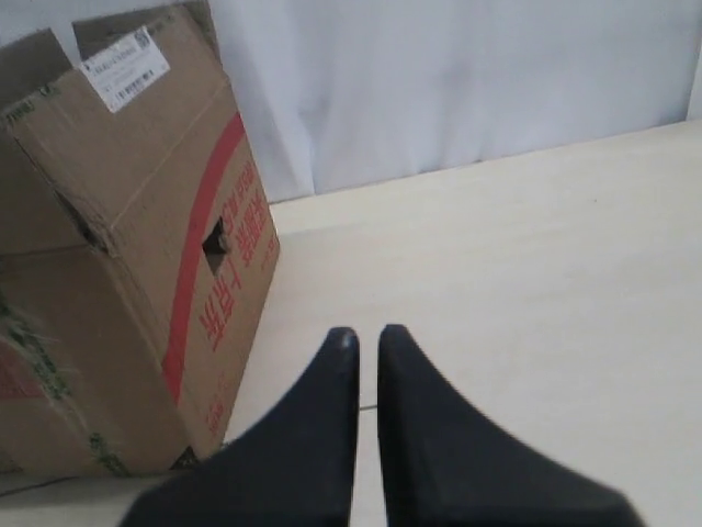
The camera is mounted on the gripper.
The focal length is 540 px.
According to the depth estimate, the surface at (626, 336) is 38.3 cm from the camera.
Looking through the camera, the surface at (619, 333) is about 38.7 cm away.
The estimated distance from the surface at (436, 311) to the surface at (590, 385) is 13.0 cm.
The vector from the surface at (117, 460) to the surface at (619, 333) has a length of 35.2 cm.
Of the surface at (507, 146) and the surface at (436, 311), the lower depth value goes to the surface at (436, 311).
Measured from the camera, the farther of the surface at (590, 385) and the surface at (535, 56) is the surface at (535, 56).
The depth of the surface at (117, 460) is 35.6 cm.
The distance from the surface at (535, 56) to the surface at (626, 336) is 34.8 cm.
